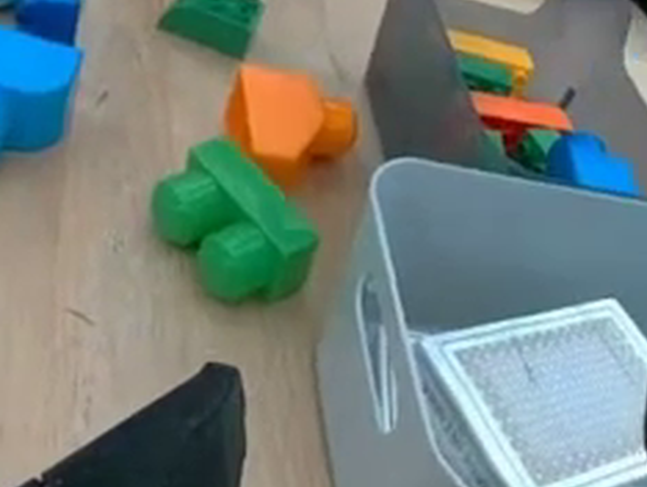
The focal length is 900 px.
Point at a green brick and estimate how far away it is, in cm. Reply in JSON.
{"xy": [225, 214], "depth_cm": 34.6}
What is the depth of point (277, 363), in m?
0.333
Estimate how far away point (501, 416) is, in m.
0.269
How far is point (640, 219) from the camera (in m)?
0.351
